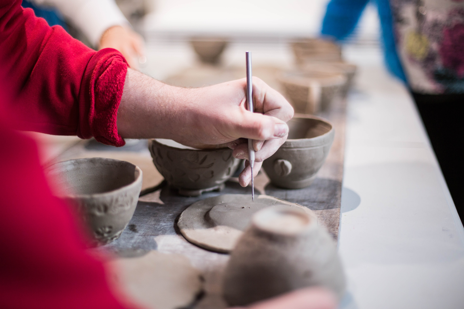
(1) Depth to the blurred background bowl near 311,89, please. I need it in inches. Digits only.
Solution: 34.9
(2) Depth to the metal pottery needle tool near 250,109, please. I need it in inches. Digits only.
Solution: 22.4
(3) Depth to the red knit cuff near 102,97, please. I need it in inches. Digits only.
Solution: 22.4
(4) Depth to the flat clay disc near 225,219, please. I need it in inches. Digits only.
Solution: 22.0
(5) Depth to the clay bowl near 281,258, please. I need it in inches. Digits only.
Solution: 16.9
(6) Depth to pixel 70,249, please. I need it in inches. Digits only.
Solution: 16.1
